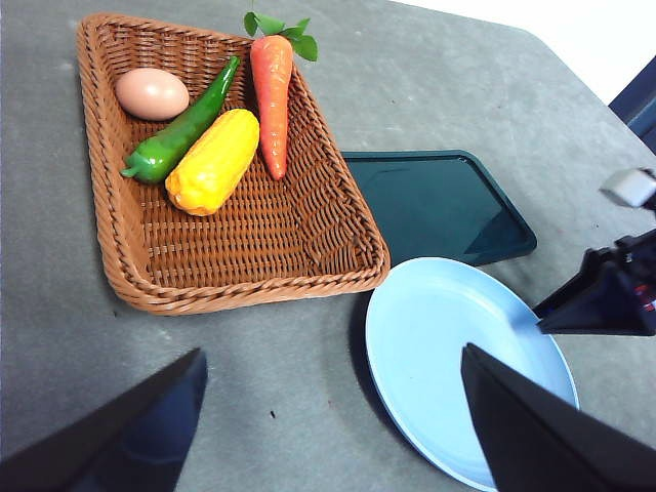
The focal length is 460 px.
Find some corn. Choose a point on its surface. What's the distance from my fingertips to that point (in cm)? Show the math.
Where the fingertips would meet: at (339, 358), depth ≈ 12.3 cm
Corn: at (208, 173), depth ≈ 34.1 cm
Ahead = object depth − fingertip depth = 34.1 − 12.3 = 21.8 cm
Right of the fingertips ≈ -9.4 cm
Down from the fingertips ≈ -8.3 cm
Distance = √(ahead² + right² + down²) = √(21.8² + (-9.4)² + (-8.3)²) = 25.1 cm
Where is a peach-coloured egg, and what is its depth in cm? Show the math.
Position in the image: (154, 94)
Opposite edges: (152, 68), (152, 119)
Size in the image = 119 − 68 = 51 px
Real size ≈ 4.2 cm
Depth = focal length × real size / size in the image = 460 × 4.2 / 51 = 37.9 cm
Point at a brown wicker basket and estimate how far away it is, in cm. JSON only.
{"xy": [297, 236], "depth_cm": 40.3}
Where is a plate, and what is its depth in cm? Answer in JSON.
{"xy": [436, 304], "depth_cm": 42.8}
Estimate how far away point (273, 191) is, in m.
0.42
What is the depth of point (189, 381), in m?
0.11
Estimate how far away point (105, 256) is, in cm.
26.8
